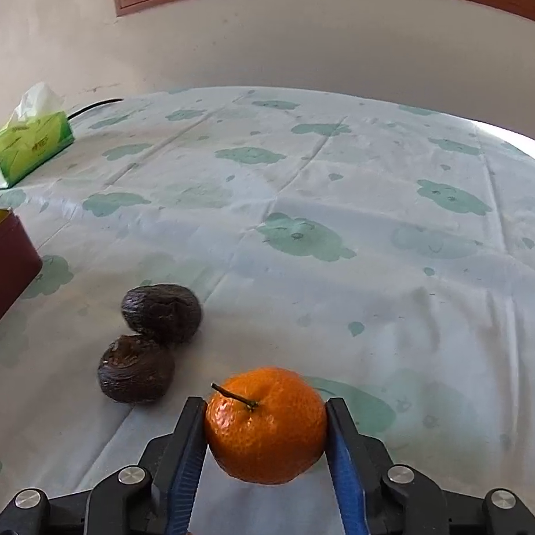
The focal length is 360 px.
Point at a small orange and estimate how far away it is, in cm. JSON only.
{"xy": [268, 436], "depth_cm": 9.4}
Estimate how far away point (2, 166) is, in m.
0.332
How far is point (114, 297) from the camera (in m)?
0.199
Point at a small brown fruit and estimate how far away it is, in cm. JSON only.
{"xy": [136, 368], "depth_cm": 14.2}
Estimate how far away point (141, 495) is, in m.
0.072
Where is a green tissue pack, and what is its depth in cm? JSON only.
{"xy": [36, 133], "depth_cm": 36.1}
